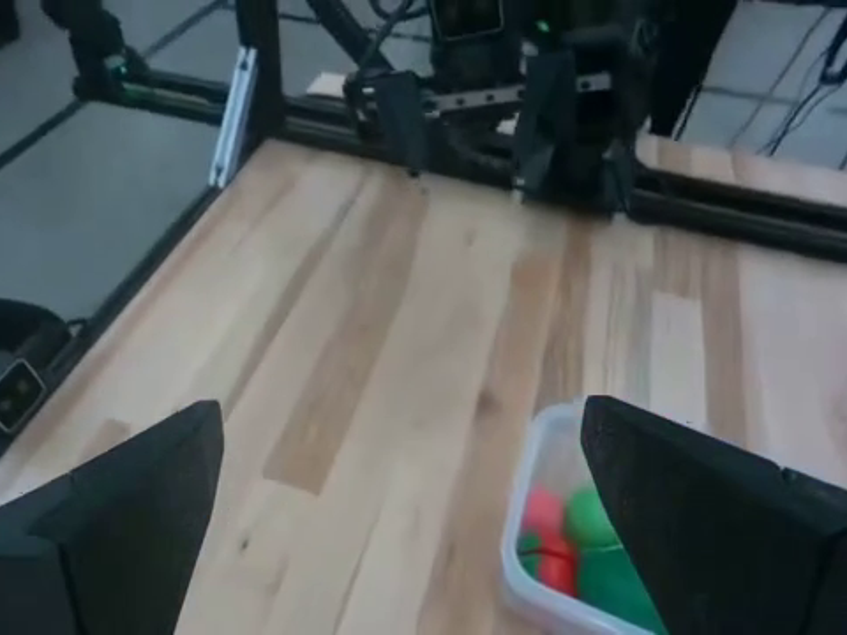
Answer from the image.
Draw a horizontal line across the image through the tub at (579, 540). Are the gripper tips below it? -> no
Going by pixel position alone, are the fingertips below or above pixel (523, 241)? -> below
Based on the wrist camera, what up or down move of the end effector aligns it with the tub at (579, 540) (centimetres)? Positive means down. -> 19.3
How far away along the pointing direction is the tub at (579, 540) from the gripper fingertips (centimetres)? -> 18.7
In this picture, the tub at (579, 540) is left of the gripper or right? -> right
